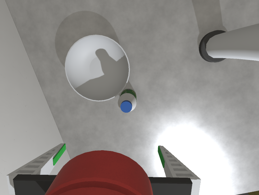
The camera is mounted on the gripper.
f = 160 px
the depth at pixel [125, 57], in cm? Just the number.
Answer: 46.3
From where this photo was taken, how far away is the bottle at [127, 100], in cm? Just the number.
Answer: 41.6
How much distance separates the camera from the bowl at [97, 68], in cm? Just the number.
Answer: 50.9
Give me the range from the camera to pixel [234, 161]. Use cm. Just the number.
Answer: 56.8
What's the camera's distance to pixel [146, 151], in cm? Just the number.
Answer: 57.6
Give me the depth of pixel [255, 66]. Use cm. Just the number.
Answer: 49.0
